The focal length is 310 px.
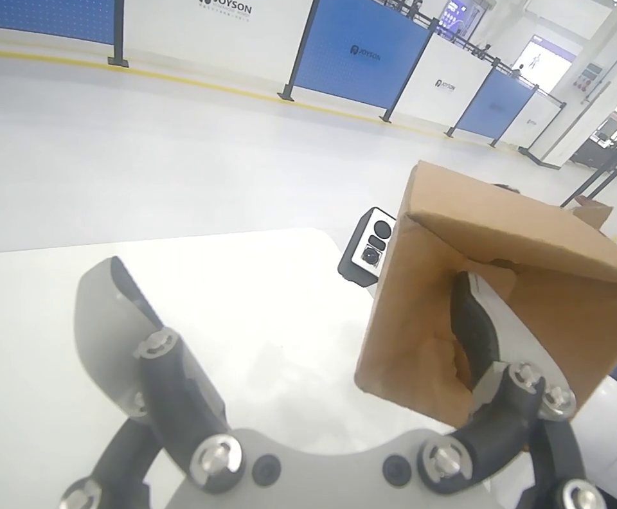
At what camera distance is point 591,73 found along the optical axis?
4341mm

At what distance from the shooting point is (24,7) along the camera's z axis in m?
1.957

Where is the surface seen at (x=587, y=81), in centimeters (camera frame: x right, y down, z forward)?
(454.5, -284.9, 439.7)

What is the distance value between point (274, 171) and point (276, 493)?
2216mm

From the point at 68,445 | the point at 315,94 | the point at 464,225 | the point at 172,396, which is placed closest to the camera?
the point at 172,396

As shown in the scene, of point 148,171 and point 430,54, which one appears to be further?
point 430,54

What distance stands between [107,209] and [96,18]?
1.727 meters

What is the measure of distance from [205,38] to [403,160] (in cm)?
209.0

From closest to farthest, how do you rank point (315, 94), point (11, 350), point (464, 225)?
point (464, 225) < point (11, 350) < point (315, 94)

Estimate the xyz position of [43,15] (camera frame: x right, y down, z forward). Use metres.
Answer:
(-1.796, -1.606, 2.033)

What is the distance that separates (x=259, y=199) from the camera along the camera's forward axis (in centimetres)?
189.5

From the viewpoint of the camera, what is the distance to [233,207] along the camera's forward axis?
1.766 meters

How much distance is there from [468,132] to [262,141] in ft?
13.221

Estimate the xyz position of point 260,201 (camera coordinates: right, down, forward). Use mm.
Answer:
(-285, -318, 1882)

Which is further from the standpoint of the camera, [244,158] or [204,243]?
[244,158]

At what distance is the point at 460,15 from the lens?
517.9 cm

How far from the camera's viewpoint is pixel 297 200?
2.024m

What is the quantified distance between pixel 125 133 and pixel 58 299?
1.804 metres

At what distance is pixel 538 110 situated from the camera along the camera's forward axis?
4771 millimetres

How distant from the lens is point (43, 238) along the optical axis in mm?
1257

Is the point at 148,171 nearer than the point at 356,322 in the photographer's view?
No

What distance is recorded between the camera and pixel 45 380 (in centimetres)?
35.9

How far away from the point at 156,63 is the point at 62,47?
24.89 inches
